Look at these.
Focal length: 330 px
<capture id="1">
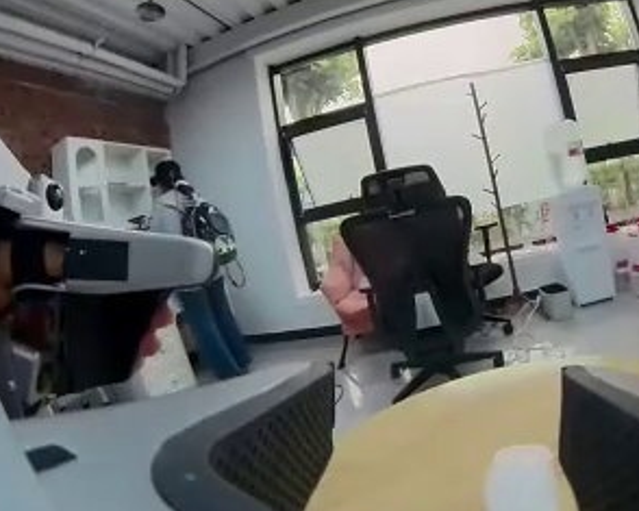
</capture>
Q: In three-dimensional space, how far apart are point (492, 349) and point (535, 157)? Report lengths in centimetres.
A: Straight-line distance, point (492, 349) to point (535, 157): 170 cm.
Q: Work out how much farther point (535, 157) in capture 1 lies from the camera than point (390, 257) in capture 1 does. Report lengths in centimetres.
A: The difference in camera distance, point (535, 157) in capture 1 minus point (390, 257) in capture 1, is 98 cm.
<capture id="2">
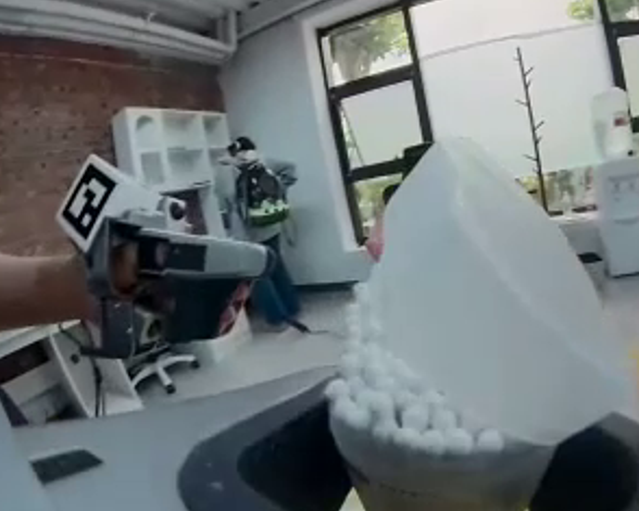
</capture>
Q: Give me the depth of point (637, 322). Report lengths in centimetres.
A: The distance from the camera to point (637, 322) is 121 cm.
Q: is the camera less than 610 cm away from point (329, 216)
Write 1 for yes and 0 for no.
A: 1
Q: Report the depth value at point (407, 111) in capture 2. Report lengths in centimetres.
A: Point (407, 111) in capture 2 appears at a camera distance of 276 cm.
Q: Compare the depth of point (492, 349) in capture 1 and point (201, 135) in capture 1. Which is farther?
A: From the camera's viewpoint, the farther of point (492, 349) in capture 1 and point (201, 135) in capture 1 is point (201, 135) in capture 1.
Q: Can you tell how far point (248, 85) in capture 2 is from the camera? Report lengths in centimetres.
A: Relative to the camera, point (248, 85) in capture 2 sits at a depth of 333 cm.
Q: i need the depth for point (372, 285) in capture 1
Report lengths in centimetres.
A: Point (372, 285) in capture 1 lies at roughly 141 cm from the camera.
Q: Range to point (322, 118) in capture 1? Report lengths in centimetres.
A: Point (322, 118) in capture 1 sits 301 cm from the camera.
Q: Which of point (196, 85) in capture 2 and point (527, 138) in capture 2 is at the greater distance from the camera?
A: Of point (196, 85) in capture 2 and point (527, 138) in capture 2, the more distant from the viewpoint is point (196, 85) in capture 2.
